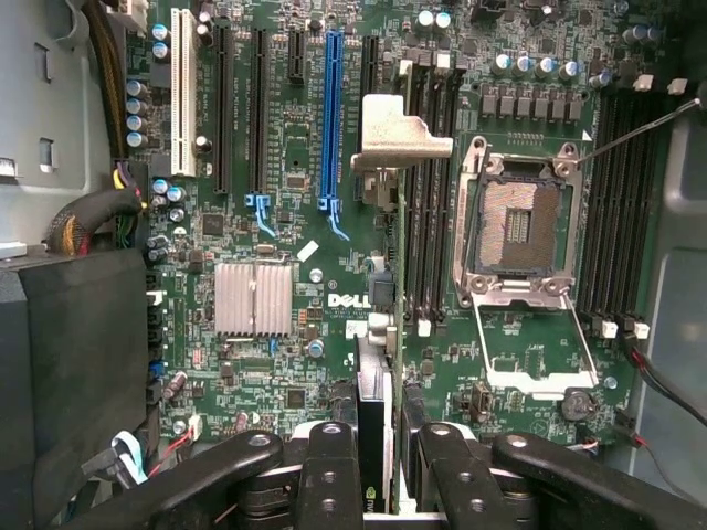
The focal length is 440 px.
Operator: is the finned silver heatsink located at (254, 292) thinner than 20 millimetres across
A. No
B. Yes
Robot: A
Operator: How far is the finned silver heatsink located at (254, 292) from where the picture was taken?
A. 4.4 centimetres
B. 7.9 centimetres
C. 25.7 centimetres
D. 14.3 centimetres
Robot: C
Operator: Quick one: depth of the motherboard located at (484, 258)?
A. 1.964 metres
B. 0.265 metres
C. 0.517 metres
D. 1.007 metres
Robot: B
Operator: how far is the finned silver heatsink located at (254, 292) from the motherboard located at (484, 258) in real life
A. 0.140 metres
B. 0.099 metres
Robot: A
